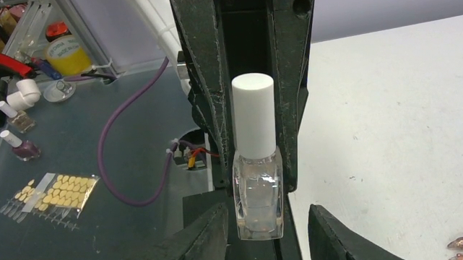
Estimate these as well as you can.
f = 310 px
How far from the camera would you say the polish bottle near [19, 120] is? 24.7 in
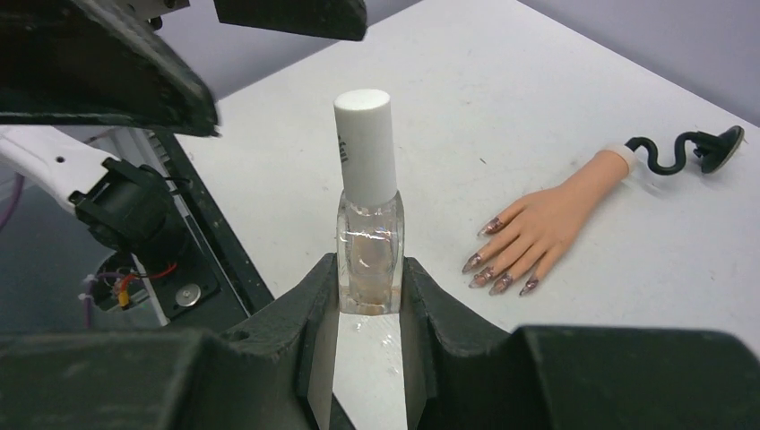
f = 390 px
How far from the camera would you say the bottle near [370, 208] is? 4.4 in
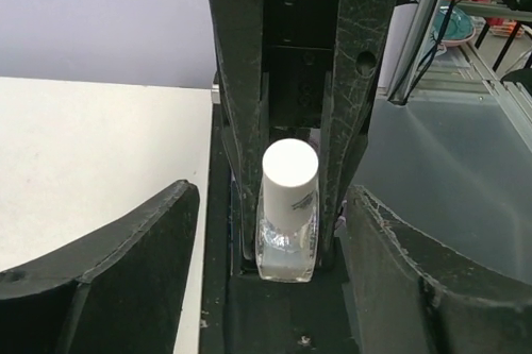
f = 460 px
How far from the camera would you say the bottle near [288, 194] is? 5.0 in
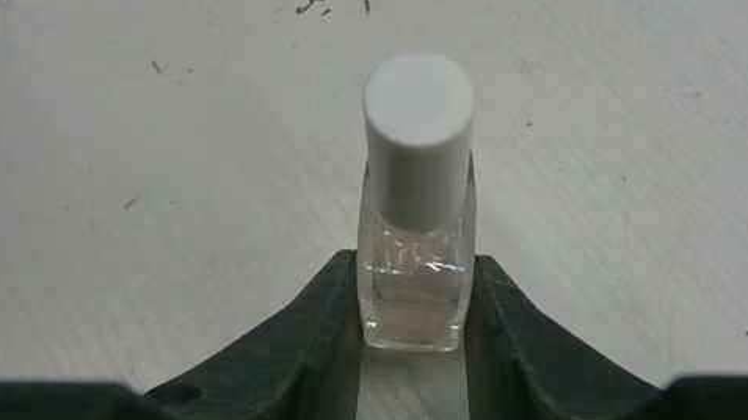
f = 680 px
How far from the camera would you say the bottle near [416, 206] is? 4.0 in
